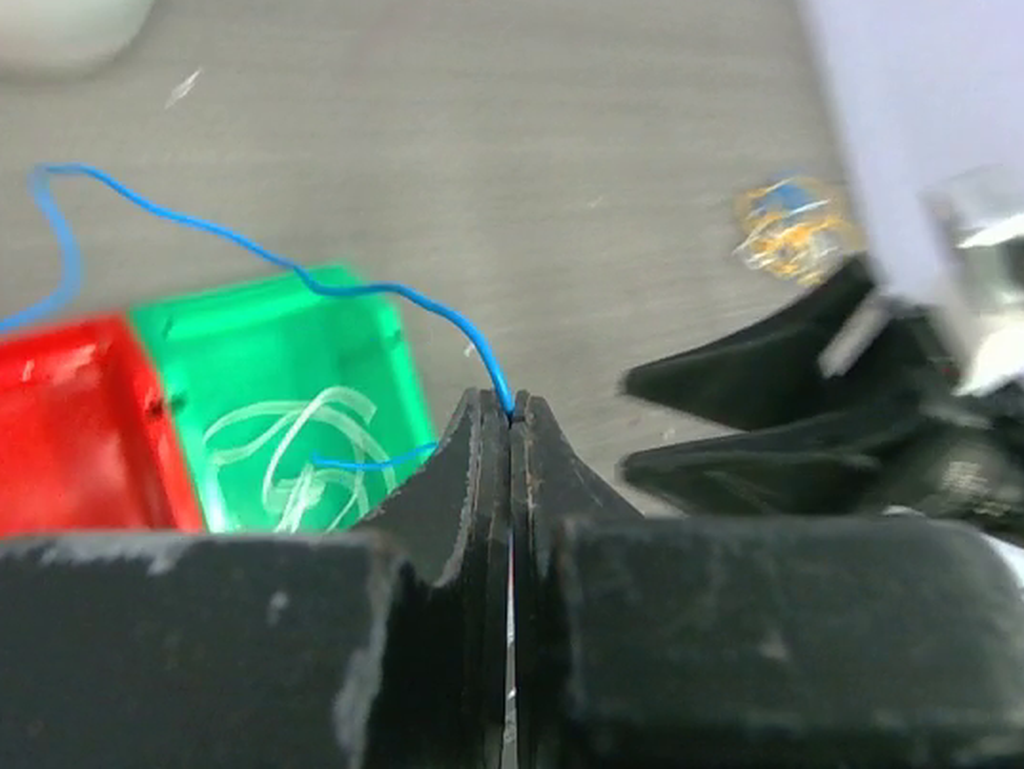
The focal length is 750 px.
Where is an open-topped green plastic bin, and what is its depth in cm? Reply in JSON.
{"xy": [290, 386], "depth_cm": 43.7}
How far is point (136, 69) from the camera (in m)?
0.427
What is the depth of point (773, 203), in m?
0.718
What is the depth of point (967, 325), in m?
0.273
